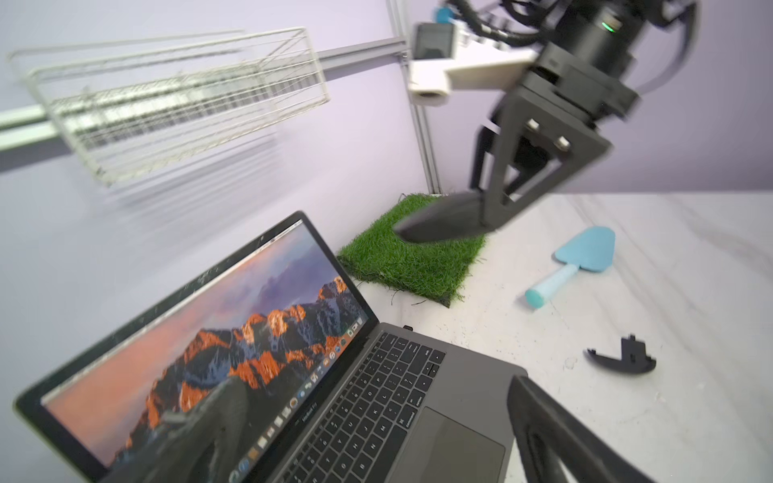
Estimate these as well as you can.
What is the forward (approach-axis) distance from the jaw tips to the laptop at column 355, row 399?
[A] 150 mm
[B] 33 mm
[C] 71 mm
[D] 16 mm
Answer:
[A] 150 mm
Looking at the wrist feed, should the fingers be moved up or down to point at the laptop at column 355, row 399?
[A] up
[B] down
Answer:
[B] down
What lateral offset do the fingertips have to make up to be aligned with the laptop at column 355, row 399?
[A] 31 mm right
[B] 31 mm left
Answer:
[B] 31 mm left
